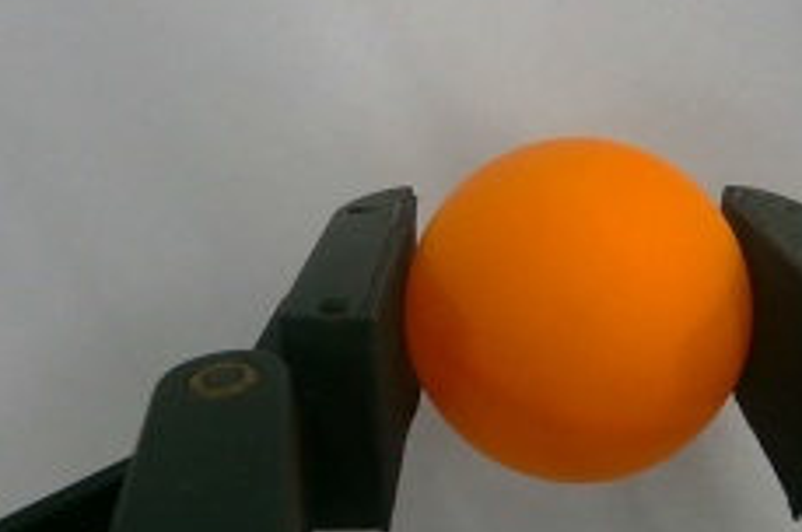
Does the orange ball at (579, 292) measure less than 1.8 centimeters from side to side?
No
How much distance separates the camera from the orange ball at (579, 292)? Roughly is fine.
~0.09 meters
